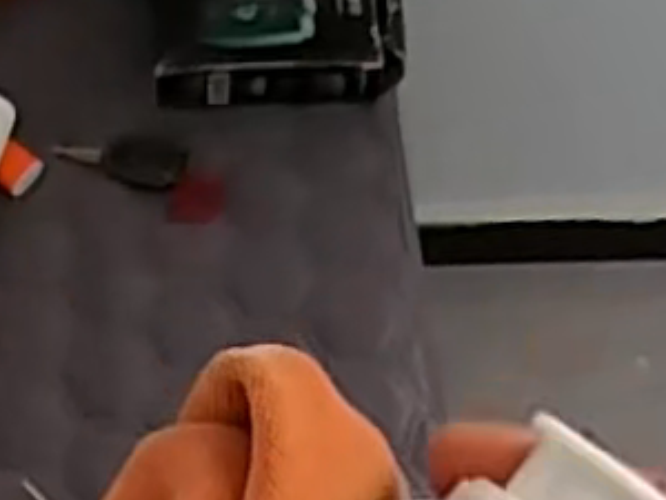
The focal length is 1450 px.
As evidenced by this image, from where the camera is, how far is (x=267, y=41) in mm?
772

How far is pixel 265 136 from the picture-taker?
781 millimetres

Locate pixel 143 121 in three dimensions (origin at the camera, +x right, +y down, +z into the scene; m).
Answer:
(-0.104, -0.071, 0.786)

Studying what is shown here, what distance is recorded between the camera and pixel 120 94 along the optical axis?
79.5 centimetres

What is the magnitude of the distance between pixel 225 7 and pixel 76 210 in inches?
5.35

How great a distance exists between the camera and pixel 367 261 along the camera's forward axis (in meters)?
0.749

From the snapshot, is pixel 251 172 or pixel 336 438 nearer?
pixel 336 438

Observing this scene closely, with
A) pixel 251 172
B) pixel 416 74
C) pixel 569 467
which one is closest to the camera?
pixel 569 467

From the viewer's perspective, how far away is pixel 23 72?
2.653 feet

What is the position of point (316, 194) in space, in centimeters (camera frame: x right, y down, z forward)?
(-0.9, -2.9, 76.6)

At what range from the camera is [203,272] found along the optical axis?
0.743 meters

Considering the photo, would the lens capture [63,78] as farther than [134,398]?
Yes

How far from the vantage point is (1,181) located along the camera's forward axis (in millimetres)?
760

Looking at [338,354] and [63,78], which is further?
[63,78]

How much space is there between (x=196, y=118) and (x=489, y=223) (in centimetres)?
57.3

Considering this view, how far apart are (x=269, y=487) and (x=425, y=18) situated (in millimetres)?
1065

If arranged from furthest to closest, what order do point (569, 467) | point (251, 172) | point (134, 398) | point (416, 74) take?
point (416, 74) → point (251, 172) → point (134, 398) → point (569, 467)

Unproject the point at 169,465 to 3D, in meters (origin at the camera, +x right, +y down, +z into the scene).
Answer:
(-0.025, 0.032, 0.217)

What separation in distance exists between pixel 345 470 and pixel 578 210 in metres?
1.107

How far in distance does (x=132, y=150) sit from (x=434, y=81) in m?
0.541

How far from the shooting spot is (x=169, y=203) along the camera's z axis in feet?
2.507

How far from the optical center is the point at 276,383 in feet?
0.703

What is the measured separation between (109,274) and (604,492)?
21.86 inches
